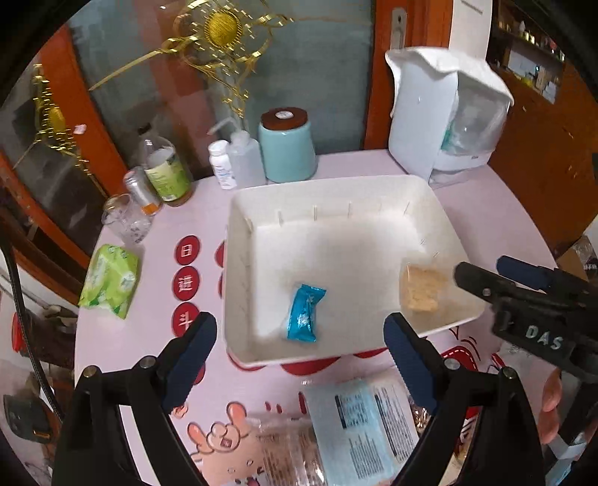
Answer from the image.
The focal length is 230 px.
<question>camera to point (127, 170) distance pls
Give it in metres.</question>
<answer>It's roughly 0.420 m from the lens.</answer>
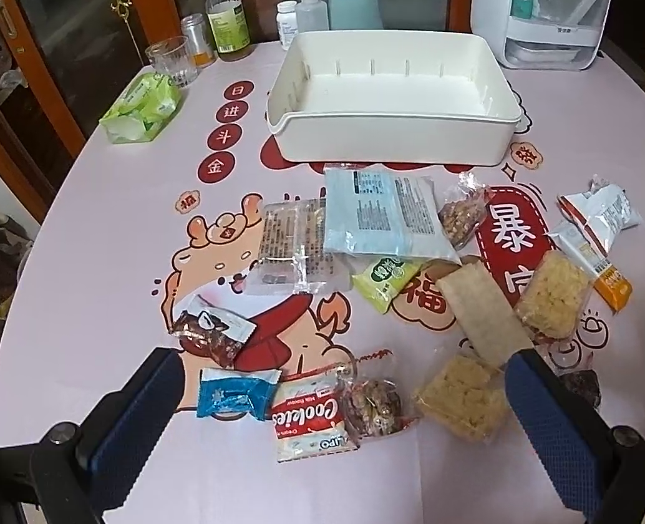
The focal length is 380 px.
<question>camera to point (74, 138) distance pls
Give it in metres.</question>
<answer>It's roughly 0.980 m from the lens.</answer>
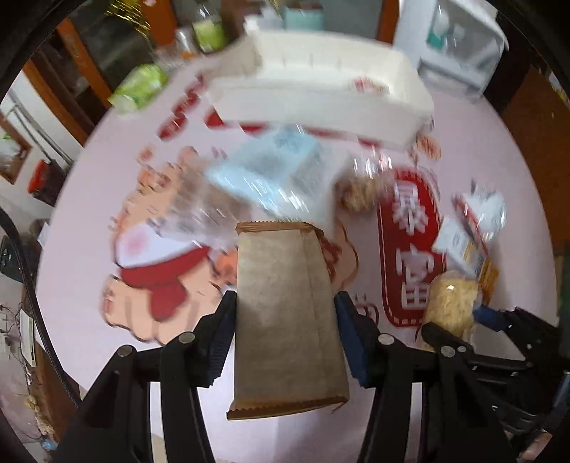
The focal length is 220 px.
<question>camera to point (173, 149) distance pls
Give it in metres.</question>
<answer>It's roughly 0.301 m from the lens.</answer>
